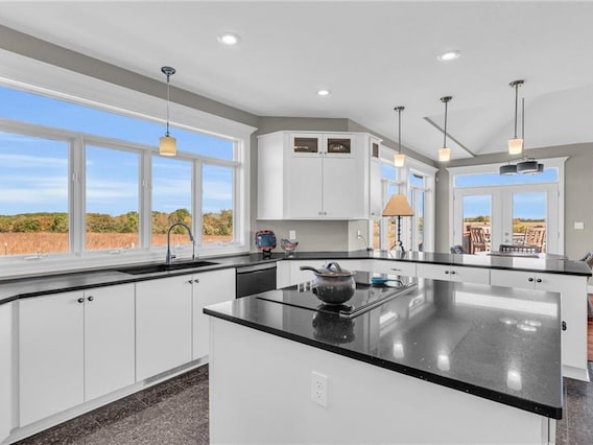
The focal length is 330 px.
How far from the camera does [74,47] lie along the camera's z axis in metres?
2.59

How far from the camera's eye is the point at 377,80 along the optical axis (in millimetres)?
3303

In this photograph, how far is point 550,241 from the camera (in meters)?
6.60

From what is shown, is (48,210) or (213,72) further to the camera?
(213,72)

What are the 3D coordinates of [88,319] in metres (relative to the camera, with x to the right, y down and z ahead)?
(-1.38, 0.64, 2.20)

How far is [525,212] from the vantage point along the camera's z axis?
686 centimetres

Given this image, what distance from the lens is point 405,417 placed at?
1.08 meters

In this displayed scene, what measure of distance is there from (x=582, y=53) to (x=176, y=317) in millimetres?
3915

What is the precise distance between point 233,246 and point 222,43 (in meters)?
2.30

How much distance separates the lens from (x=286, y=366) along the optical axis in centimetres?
135

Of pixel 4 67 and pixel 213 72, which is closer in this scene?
pixel 4 67

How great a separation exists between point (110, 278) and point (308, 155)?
8.75 feet

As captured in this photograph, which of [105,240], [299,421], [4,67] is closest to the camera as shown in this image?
[299,421]

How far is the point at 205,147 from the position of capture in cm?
382

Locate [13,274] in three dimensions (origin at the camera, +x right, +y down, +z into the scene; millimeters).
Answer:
(-1988, 362, 2316)

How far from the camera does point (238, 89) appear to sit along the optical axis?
349 centimetres

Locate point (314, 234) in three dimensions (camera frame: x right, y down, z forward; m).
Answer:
(0.25, 0.16, 4.56)

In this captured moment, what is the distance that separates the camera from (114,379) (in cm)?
235

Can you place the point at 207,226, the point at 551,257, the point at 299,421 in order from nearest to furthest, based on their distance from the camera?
the point at 299,421
the point at 207,226
the point at 551,257

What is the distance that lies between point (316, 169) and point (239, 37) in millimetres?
2050

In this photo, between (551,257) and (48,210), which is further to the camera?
(551,257)

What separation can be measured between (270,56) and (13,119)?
6.47 feet

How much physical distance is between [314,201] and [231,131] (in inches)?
52.4
